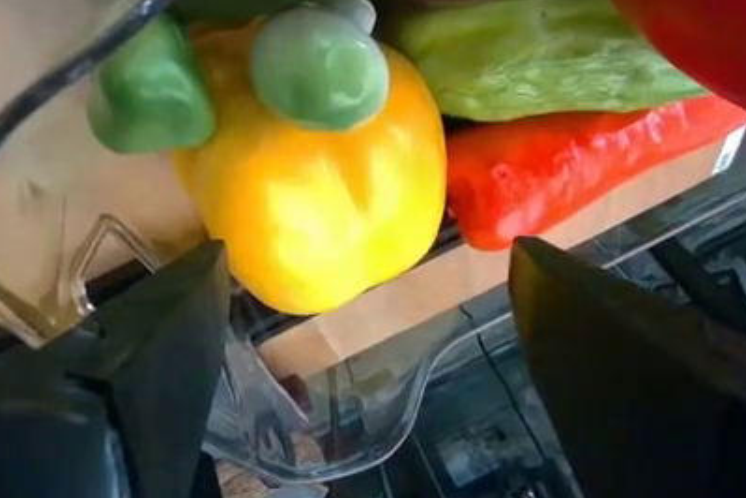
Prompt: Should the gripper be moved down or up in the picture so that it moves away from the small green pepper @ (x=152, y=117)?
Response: down

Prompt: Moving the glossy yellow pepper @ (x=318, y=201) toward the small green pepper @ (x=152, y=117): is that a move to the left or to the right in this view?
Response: left

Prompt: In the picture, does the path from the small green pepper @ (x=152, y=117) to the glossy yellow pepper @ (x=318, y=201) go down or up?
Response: down

